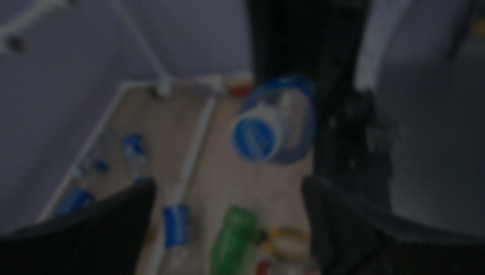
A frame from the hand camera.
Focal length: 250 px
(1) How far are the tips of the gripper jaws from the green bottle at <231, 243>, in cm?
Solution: About 35.8 cm.
